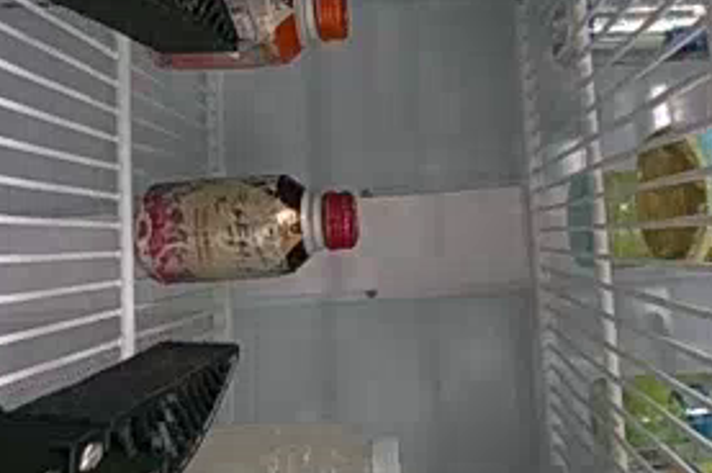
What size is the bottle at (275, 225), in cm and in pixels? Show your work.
Real size ≈ 12.8 cm
Opposite edges: (138, 233), (356, 221)
Apparent size = √((356 - 138)² + (233 - 221)²) = 218 px
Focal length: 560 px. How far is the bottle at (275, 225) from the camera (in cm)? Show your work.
Depth = focal length × real size / apparent size = 560 × 12.8 / 218 = 32.9 cm
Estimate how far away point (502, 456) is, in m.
0.499
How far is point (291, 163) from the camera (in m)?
0.512
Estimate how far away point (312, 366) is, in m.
0.502
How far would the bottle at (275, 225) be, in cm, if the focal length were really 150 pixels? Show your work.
Depth = focal length × real size / apparent size = 150 × 12.8 / 218 = 8.8 cm
